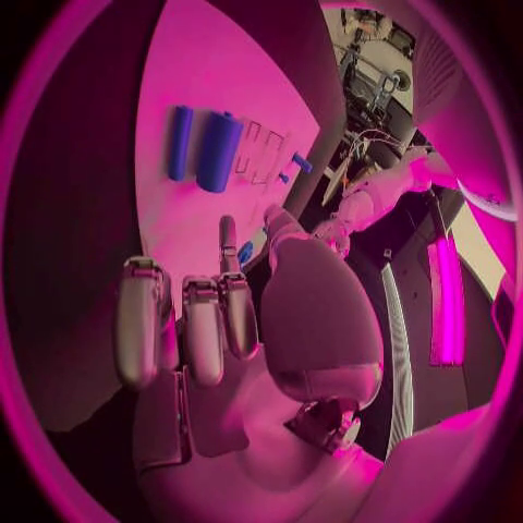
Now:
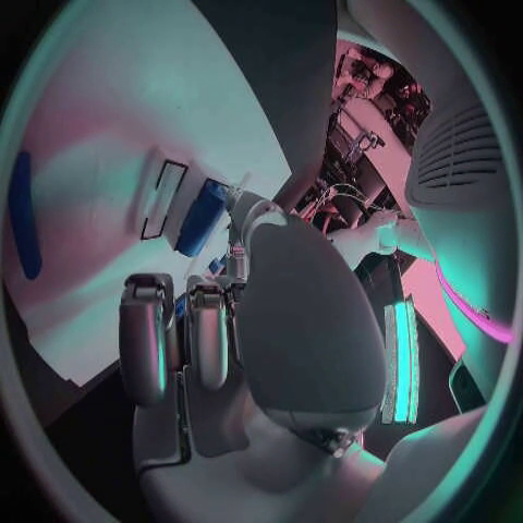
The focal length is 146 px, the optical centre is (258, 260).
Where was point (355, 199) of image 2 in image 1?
[386, 143]
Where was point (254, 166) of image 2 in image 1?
[291, 126]
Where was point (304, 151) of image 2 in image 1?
[327, 107]
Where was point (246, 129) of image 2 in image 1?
[283, 101]
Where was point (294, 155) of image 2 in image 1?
[319, 112]
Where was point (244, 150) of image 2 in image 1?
[283, 116]
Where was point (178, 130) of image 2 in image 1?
[247, 109]
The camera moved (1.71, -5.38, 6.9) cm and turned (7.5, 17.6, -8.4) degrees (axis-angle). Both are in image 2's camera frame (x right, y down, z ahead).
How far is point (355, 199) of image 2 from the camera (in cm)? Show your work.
Same point in image 1: (386, 143)
Lens distortion: too large to triangulate
Depth by eye: about 55.0 cm
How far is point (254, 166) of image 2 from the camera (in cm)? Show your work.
Same point in image 1: (291, 126)
Lens distortion: too large to triangulate
Depth by eye: about 17.6 cm
